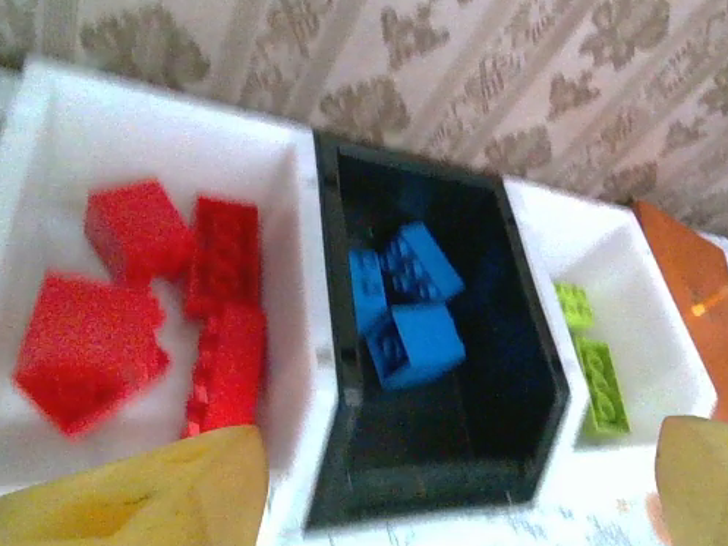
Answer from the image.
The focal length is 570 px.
Input: What should the robot do to move the red studded plastic brick located at <88, 353> to where the black bin located at <463, 438> is? Give the distances along the camera's left/right, up/down and forward/back. Use inches.
Output: 5.4in to the right; 2.8in down; 4.8in forward
Input: Which direction, right or left, would a robot push the lime green lego located at <577, 309> to get it to the black bin located at <463, 438>?
Output: Left
Input: To get to the red studded plastic brick located at <88, 353>, which way along the depth axis does the lime green lego located at <577, 309> move, closer to the camera or farther from it?
Output: Closer
Input: The lime green lego located at <577, 309> doesn't move. Which direction in the frame, up or down, does the black bin located at <463, 438> have to travel to reach it?
Output: Up
